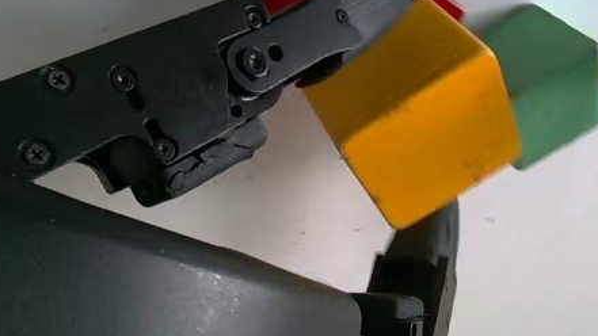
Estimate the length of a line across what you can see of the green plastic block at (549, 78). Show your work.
Real span ≈ 6.3 cm
Edge pixels: (530, 4), (566, 144)
Span in pixels = √((566 - 530)² + (144 - 4)²) = 145 px
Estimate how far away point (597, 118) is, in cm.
22.2
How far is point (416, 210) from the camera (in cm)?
15.4
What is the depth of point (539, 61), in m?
0.207
